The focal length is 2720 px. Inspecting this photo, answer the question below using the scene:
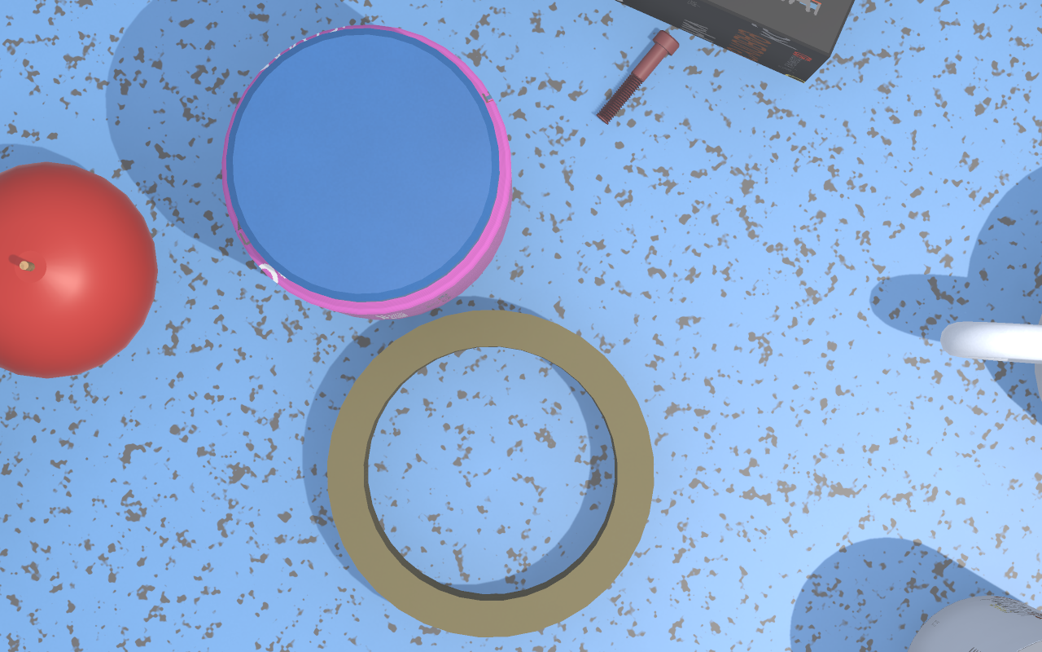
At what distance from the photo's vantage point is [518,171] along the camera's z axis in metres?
0.838

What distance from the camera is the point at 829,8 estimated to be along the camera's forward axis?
766mm

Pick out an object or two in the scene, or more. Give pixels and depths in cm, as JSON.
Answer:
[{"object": "jar", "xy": [369, 172], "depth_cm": 72.5}]

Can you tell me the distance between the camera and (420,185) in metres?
0.725

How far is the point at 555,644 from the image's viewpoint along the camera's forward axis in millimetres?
836

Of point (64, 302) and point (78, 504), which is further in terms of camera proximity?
point (78, 504)

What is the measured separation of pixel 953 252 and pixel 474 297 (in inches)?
5.83

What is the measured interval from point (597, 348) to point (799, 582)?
0.312 feet

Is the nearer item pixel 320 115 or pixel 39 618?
pixel 320 115

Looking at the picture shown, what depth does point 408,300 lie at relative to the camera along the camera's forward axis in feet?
2.435

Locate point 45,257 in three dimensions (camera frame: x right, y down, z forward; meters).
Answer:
(-0.136, -0.019, 0.778)

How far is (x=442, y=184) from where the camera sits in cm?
72.5

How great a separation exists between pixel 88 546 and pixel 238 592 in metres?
0.048

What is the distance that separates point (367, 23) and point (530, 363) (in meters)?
0.116

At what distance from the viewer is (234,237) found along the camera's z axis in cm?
83.7

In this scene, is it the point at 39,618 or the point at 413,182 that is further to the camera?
the point at 39,618

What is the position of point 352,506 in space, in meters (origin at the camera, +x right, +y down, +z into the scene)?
(-0.050, 0.054, 0.812)

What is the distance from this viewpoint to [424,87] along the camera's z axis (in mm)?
725
